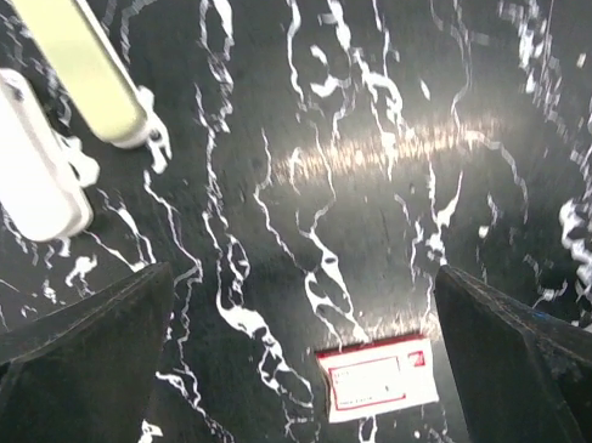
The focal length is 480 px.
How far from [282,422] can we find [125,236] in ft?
0.491

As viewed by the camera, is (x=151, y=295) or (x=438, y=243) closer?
(x=151, y=295)

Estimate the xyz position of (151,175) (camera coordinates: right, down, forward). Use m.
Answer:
(-0.088, -0.028, 0.293)

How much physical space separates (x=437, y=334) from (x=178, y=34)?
0.245m

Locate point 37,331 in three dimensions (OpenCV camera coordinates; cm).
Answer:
(-4.9, 2.1, 9.1)

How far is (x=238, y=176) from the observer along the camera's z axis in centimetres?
29.3

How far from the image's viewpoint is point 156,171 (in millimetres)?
293

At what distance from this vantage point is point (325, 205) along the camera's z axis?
293 millimetres

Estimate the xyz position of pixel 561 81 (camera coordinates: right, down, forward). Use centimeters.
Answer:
(16.8, -8.9, 29.4)

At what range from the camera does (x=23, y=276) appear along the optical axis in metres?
0.293

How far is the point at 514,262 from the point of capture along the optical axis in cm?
29.4

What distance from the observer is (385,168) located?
0.294 meters

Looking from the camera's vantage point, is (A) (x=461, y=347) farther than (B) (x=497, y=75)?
No

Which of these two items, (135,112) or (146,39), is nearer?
(135,112)

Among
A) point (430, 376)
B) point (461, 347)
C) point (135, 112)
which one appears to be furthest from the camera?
point (430, 376)

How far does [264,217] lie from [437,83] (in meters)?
0.136

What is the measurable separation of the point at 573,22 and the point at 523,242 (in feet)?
0.471

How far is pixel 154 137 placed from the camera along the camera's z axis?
29.3cm

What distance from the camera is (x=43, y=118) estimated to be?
0.285 metres

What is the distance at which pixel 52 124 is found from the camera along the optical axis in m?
0.293

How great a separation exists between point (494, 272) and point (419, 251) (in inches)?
1.92

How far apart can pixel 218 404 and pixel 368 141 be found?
0.613ft

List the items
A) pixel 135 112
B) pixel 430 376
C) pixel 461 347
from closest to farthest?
pixel 461 347 → pixel 135 112 → pixel 430 376
